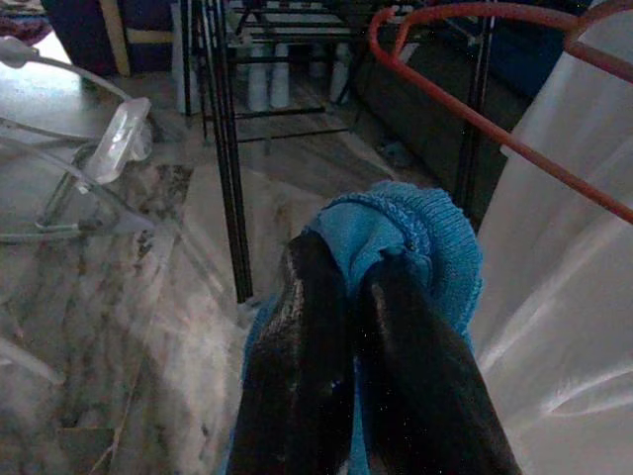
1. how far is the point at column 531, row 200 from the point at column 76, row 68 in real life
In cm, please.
106.0 cm
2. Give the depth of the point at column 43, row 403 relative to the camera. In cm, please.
70.2 cm
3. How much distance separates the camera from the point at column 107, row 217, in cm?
99.2 cm
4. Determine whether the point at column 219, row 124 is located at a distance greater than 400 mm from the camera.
yes
